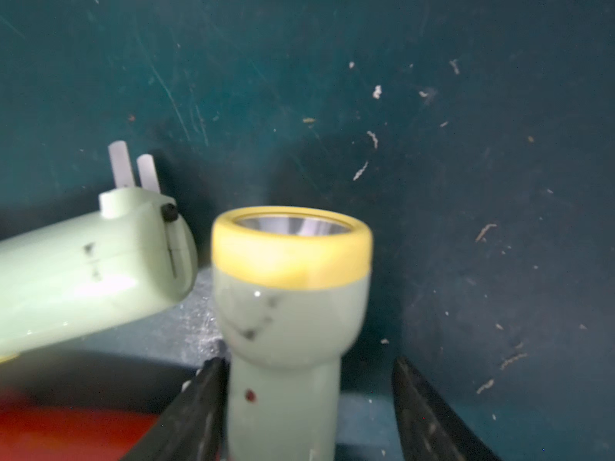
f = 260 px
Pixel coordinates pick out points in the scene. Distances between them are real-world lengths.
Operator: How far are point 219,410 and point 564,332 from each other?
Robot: 13.1 centimetres
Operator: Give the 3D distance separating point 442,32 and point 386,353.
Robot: 11.3 centimetres
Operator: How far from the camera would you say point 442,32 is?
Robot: 8.9 centimetres
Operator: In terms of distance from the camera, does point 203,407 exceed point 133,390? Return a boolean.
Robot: false
